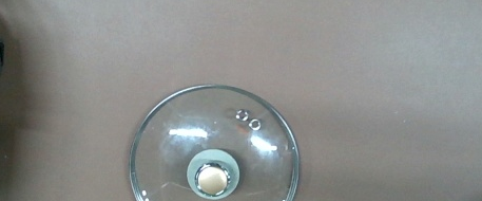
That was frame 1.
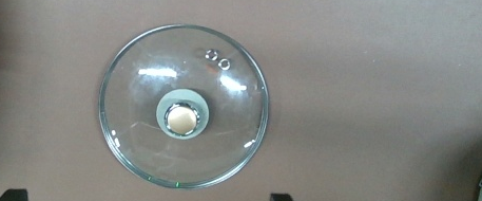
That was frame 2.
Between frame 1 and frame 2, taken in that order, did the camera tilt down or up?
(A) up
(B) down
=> B
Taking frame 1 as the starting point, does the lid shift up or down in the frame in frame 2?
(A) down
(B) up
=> B
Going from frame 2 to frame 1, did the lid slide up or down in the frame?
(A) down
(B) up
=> A
